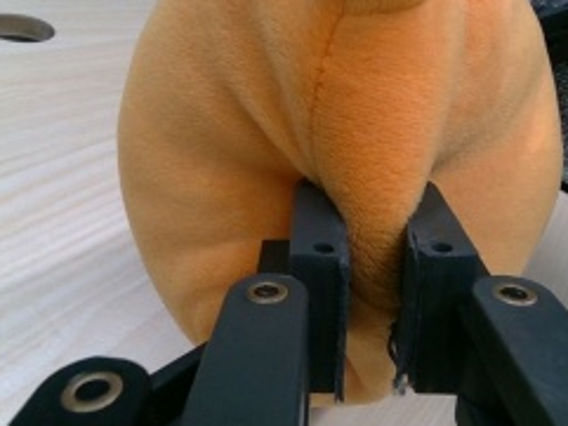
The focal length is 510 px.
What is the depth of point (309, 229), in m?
0.084
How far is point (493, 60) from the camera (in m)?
0.102
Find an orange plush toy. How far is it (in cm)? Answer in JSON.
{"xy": [340, 67], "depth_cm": 7.7}
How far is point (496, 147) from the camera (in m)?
0.104
